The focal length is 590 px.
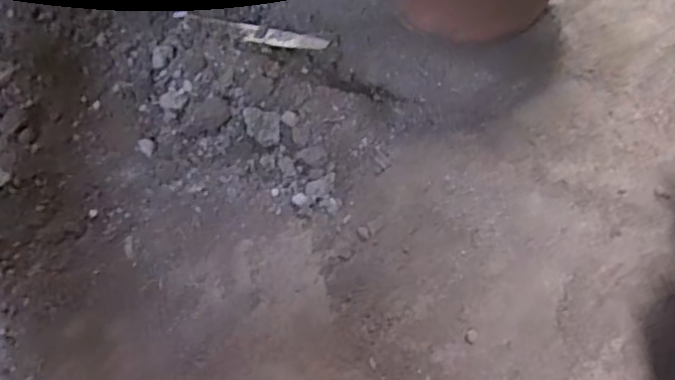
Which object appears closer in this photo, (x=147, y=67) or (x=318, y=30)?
(x=147, y=67)

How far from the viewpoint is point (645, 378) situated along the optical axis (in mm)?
459

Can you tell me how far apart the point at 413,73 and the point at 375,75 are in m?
0.037

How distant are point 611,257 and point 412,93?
8.92 inches

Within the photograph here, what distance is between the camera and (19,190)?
50.4cm

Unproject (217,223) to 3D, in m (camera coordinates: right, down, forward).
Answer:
(-0.102, 0.029, 0.504)

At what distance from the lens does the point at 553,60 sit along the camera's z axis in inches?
22.90

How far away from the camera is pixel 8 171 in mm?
511

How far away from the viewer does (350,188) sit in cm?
51.8

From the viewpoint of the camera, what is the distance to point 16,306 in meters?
0.455

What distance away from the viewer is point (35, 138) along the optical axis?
1.708 feet

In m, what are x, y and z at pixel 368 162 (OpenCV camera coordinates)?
(0.027, -0.025, 0.530)

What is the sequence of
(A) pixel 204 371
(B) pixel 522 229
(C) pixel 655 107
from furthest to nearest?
(C) pixel 655 107 > (B) pixel 522 229 > (A) pixel 204 371

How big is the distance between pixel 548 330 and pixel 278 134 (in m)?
0.274

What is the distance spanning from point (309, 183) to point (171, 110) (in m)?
0.135

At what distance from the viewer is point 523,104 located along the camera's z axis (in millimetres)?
556

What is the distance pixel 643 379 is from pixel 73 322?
1.456 ft

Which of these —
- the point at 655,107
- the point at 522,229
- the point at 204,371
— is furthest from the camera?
the point at 655,107

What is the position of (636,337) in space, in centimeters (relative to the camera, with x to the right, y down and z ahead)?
(23.7, 11.7, 47.0)

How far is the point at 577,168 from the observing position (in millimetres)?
531

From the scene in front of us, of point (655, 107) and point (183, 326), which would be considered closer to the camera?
point (183, 326)

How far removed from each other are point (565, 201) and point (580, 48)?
0.172 meters
